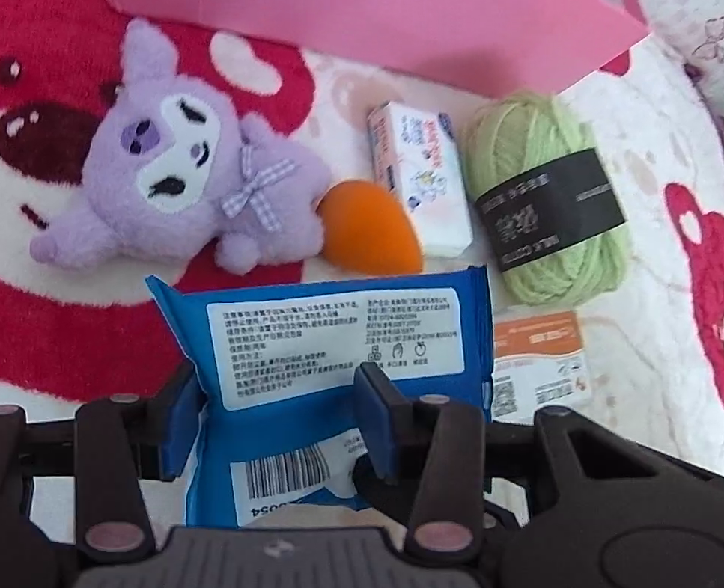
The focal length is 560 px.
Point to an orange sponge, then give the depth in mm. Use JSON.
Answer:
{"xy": [372, 225], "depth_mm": 243}

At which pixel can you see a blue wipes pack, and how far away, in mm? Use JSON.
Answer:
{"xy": [331, 341], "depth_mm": 159}

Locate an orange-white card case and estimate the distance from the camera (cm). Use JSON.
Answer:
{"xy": [540, 367], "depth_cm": 26.8}

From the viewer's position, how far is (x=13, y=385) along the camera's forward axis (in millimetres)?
171

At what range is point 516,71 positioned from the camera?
0.313m

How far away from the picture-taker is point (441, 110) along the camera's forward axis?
0.324m

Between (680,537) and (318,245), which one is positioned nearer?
(680,537)

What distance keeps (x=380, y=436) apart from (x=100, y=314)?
13.1cm

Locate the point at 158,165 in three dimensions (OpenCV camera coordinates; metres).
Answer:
(-0.073, -0.046, 0.190)

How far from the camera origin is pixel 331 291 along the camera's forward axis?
161 mm

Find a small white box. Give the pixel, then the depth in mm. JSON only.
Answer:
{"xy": [421, 176], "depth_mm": 278}

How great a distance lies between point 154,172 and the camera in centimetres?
18.9

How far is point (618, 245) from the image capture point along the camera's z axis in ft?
0.875

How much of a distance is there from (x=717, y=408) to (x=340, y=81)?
0.406m

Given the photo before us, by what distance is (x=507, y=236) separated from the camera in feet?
0.938

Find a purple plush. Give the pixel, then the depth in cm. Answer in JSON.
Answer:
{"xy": [181, 165], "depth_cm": 19.3}

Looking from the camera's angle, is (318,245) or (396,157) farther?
(396,157)

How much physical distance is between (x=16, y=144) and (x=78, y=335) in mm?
85

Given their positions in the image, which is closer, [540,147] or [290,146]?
[290,146]

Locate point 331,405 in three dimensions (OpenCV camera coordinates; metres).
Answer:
(-0.008, 0.031, 0.156)

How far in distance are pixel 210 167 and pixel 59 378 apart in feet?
0.320

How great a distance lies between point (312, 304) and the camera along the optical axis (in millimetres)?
157
